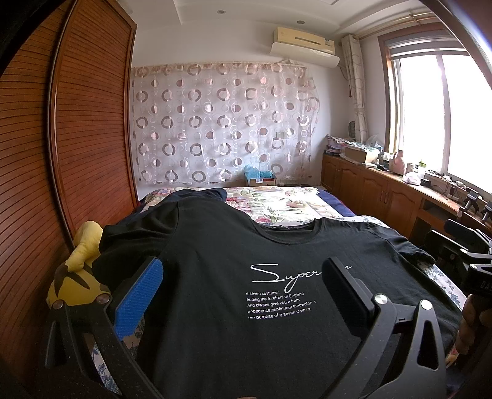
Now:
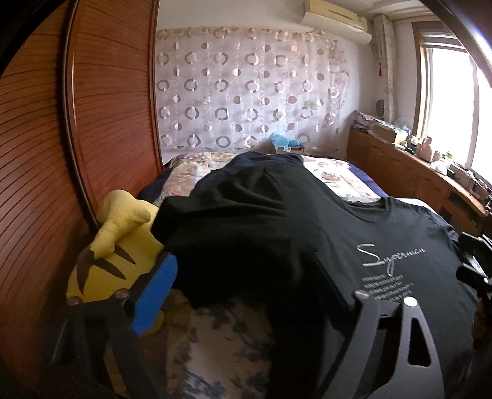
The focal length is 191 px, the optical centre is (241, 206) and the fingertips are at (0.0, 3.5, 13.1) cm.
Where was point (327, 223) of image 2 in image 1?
[213, 244]
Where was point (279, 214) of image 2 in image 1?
[164, 237]
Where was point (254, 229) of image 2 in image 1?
[141, 246]
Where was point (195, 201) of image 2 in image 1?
[123, 228]
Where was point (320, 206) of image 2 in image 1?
[216, 232]
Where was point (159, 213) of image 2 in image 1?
[102, 236]
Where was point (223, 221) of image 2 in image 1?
[130, 241]
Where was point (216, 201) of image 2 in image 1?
[133, 228]
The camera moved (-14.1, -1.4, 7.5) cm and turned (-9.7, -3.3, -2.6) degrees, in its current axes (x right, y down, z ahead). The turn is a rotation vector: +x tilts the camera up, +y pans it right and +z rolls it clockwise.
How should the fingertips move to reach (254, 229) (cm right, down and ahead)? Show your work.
Match in image 1: (141, 246)
Lens distortion: too large to triangulate
Estimated depth ≈ 18.1 cm
Right of the camera = (x − centre x) × depth ÷ focal length = (254 − 241) × 18.1 ÷ 191 = 1.2 cm
Down from the camera = (y − centre y) × depth ÷ focal length = (229 − 206) × 18.1 ÷ 191 = 2.2 cm
Offset = (right, down, depth) − fingertips = (1.2, 2.2, 18.1) − (0.0, 3.5, 13.1) = (1.2, -1.3, 5.0) cm
Between the fingers? no
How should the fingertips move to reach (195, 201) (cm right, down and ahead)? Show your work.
Match in image 1: (123, 228)
Lens distortion: too large to triangulate
Estimated depth ≈ 23.5 cm
Right of the camera = (x − centre x) × depth ÷ focal length = (195 − 241) × 23.5 ÷ 191 = -5.7 cm
Down from the camera = (y − centre y) × depth ÷ focal length = (201 − 206) × 23.5 ÷ 191 = -0.6 cm
Offset = (right, down, depth) − fingertips = (-5.7, -0.6, 23.5) − (0.0, 3.5, 13.1) = (-5.7, -4.1, 10.4) cm
Between the fingers? no
